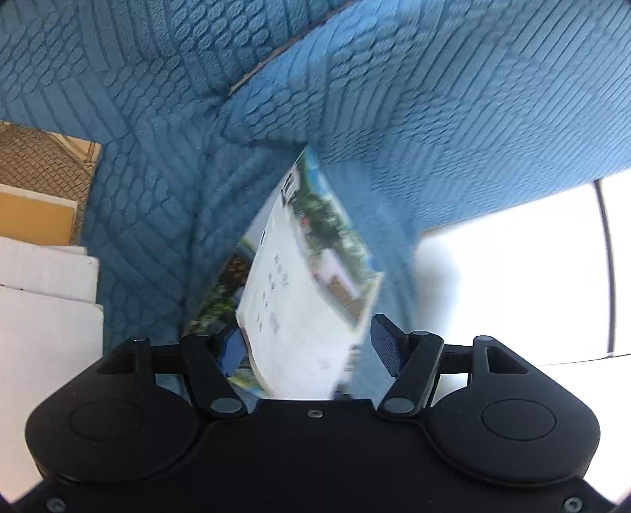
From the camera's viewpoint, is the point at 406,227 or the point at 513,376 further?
the point at 406,227

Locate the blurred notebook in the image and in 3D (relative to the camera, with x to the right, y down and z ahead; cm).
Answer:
(299, 300), at (-1.2, 4.1, 23.2)

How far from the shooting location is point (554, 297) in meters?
0.36

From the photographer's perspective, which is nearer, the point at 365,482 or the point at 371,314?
the point at 365,482

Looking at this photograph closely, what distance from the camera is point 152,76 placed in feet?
0.47

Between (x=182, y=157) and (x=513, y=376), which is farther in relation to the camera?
(x=182, y=157)

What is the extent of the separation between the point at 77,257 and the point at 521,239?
1.830 ft

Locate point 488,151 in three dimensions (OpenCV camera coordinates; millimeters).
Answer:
(171, -95, 243)

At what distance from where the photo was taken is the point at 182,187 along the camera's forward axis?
167 millimetres

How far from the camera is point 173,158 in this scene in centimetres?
16.2

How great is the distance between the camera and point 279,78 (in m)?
0.17

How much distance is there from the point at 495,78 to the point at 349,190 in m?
0.19

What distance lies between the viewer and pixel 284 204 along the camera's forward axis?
0.23m

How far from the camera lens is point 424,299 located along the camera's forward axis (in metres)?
0.52

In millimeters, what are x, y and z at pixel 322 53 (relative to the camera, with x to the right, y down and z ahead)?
(5, -115, 147)

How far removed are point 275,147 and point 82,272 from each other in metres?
0.18

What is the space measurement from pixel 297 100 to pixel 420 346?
165mm

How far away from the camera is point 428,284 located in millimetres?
524
